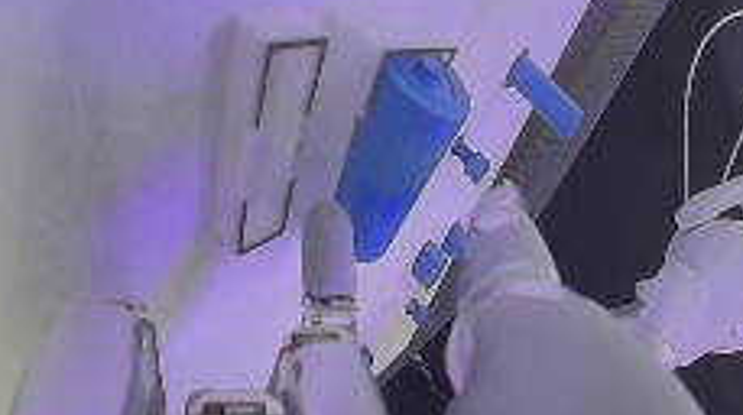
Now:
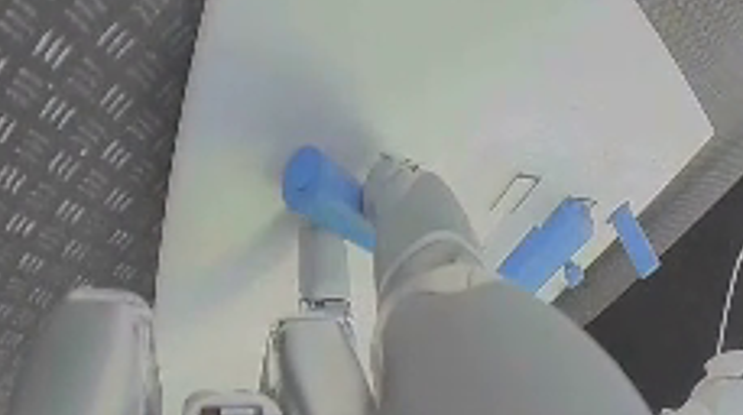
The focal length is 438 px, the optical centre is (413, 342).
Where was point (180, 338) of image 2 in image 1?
out of view
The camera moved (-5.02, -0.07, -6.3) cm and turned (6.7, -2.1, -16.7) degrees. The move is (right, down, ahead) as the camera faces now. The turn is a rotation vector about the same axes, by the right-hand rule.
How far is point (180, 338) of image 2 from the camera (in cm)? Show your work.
Match in image 1: out of view, so can't triangulate
Depth by eye ~ 13.8 cm
